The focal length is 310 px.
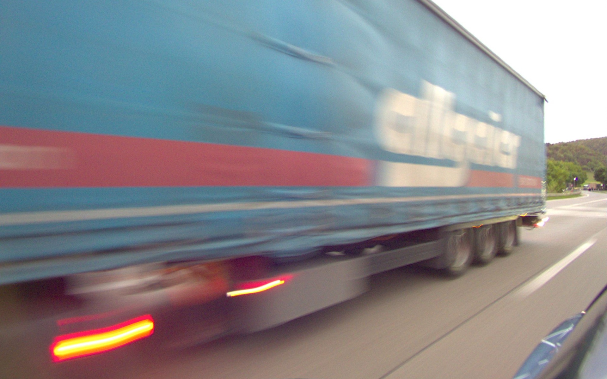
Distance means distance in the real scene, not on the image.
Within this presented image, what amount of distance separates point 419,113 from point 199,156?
10.4 feet

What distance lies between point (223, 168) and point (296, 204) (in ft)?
2.43

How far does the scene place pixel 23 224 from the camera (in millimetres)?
1573

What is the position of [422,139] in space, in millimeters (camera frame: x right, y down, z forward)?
(1660, -611, 4246)

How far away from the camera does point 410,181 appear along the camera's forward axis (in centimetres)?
405

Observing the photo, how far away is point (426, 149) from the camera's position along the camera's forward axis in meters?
4.29

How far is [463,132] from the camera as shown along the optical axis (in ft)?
17.0

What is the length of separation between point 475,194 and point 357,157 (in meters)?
3.34

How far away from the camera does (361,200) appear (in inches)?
125

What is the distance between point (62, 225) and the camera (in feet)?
5.49

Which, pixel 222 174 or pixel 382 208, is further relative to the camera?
pixel 382 208

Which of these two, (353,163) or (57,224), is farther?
(353,163)

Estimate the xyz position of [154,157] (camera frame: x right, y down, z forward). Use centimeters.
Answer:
(-92, -17, 200)

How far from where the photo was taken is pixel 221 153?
226cm

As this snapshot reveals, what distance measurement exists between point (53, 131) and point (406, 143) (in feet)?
11.5

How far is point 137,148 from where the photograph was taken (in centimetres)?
193

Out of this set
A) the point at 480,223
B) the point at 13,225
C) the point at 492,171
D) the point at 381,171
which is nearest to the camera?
the point at 13,225

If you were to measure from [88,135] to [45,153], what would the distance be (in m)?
0.22

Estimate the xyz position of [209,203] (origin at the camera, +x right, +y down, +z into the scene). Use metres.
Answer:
(-0.62, 0.12, 2.16)

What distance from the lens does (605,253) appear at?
278 inches

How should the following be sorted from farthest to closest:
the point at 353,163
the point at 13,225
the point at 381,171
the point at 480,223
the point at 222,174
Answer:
1. the point at 480,223
2. the point at 381,171
3. the point at 353,163
4. the point at 222,174
5. the point at 13,225

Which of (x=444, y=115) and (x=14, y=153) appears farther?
(x=444, y=115)

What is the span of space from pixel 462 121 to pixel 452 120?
1.25 ft
